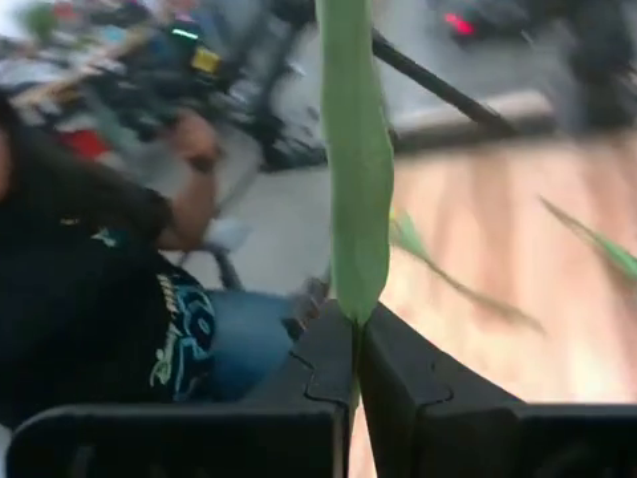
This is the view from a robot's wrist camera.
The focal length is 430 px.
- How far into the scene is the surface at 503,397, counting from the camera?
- Around 6.1 centimetres
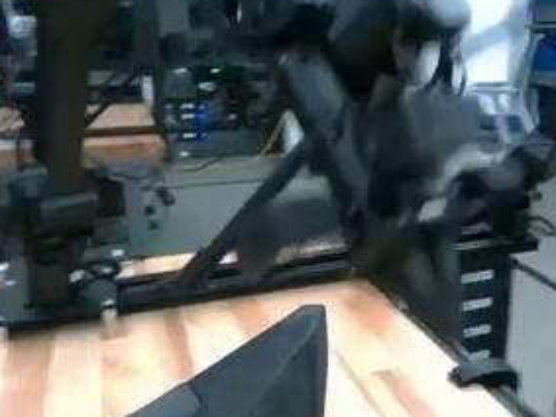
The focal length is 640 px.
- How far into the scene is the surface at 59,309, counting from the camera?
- Around 74.7 centimetres
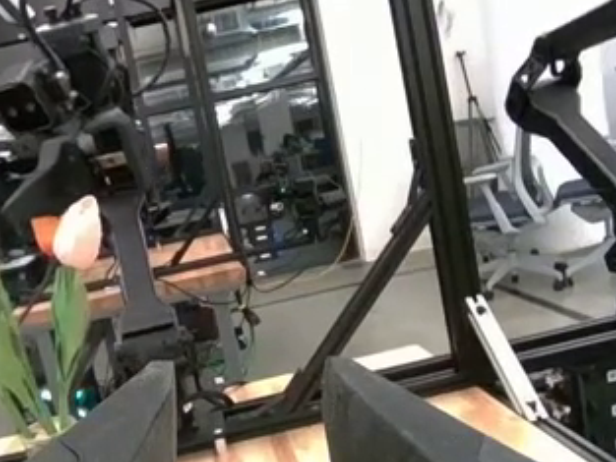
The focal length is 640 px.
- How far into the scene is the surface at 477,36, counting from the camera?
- Around 429.4 centimetres
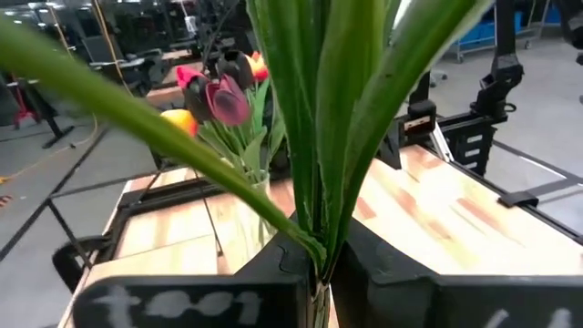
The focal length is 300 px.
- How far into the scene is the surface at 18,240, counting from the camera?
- Around 199.3 centimetres
